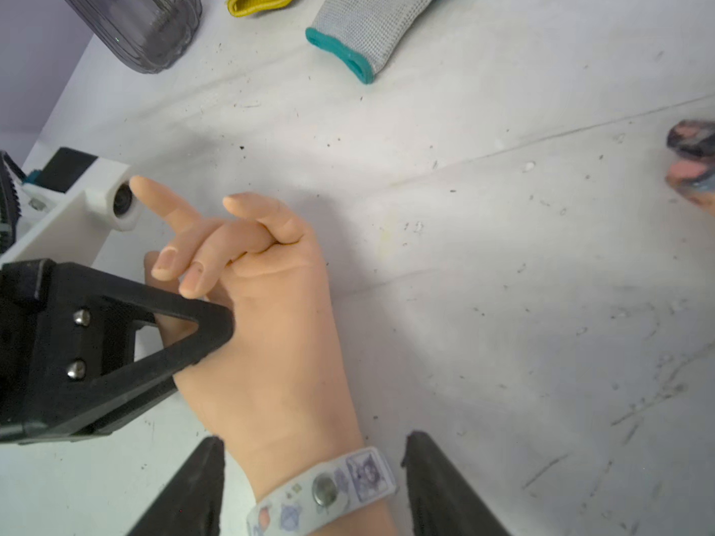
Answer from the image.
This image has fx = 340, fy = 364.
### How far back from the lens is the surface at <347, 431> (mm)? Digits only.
144

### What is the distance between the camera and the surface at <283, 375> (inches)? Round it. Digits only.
6

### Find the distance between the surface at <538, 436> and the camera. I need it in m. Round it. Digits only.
0.14

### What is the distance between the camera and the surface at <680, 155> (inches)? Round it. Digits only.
6

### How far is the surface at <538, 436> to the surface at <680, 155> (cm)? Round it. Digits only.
11

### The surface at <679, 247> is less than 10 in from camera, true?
yes

